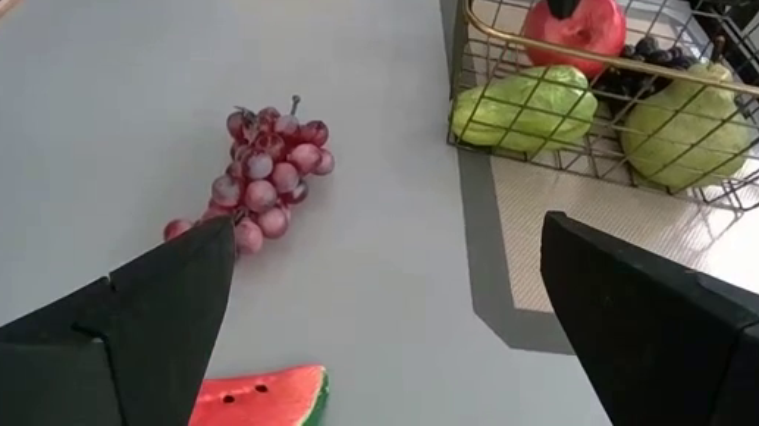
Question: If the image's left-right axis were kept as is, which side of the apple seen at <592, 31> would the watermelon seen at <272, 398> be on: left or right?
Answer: left

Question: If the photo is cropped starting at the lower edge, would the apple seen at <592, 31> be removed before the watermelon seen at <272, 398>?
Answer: no

